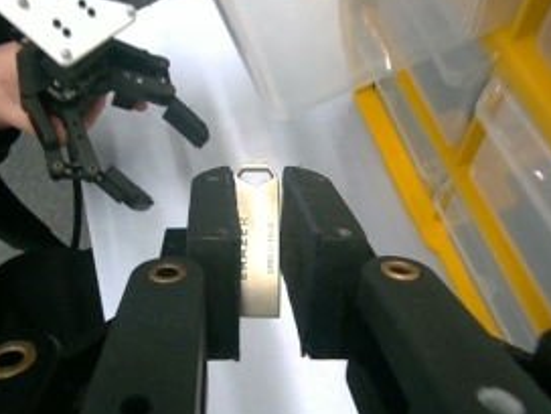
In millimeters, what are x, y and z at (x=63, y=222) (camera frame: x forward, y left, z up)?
(1192, 603, -43)

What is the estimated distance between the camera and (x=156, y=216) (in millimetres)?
397

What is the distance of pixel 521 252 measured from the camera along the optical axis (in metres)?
0.206

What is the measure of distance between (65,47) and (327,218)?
22.9 centimetres

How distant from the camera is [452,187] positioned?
9.72 inches

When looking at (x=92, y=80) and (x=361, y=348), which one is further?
(x=92, y=80)

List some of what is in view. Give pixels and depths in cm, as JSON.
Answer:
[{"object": "metal USB stick", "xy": [260, 244], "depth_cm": 9.8}]

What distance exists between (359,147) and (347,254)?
0.310 m

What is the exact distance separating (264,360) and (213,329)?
10.65 inches

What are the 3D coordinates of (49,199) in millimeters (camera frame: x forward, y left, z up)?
(1232, 667, 21)

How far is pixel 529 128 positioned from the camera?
0.150 metres

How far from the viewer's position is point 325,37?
13.6cm

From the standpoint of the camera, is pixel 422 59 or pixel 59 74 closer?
pixel 422 59

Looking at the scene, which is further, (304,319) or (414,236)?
(414,236)

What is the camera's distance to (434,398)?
0.053 m

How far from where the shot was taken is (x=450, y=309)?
68 millimetres

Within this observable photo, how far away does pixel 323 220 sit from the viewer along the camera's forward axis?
85 millimetres

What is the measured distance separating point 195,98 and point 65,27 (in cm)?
19.3
